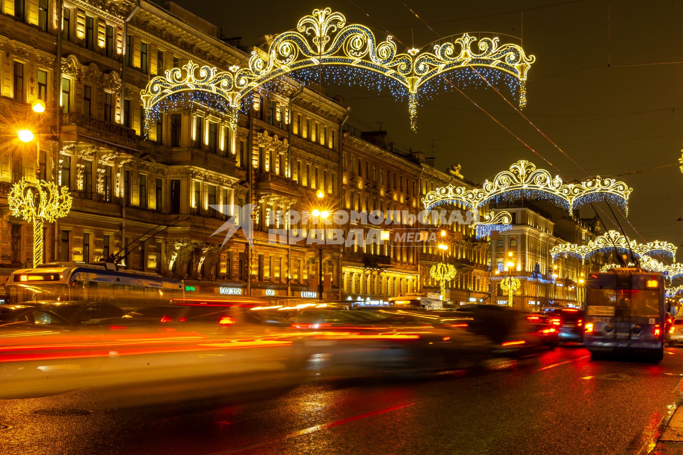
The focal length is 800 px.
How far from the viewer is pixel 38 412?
1058 cm

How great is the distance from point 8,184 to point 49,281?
29.4ft

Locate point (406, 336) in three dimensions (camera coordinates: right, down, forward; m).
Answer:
(1.44, 2.41, 17.64)

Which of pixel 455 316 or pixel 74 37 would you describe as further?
pixel 74 37

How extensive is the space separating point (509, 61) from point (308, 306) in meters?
7.45

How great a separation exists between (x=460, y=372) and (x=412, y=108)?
644 centimetres

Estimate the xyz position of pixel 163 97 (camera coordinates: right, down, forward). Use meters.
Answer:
(-4.59, -3.35, 20.69)

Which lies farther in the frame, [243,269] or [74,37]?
[243,269]

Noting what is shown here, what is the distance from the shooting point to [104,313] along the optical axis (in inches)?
636

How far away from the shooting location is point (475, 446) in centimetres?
874

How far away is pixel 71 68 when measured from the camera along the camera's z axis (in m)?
35.4

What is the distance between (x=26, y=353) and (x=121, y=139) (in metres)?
27.5

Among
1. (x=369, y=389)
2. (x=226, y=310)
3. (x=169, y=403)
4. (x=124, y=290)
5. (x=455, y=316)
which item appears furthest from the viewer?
(x=124, y=290)

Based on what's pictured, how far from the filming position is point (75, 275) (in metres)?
25.5

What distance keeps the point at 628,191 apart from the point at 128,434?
23869 mm

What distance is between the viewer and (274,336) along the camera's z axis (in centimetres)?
1567

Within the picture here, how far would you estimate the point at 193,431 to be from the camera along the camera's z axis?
941 cm

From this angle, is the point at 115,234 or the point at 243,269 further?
the point at 243,269

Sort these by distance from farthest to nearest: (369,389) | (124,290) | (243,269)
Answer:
(243,269) → (124,290) → (369,389)

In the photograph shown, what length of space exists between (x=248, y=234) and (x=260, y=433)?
4023 cm

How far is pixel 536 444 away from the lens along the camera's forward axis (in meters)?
8.97

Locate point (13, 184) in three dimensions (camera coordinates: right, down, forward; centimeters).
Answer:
(-1322, -172, 3223)

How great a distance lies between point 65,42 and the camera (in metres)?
35.1
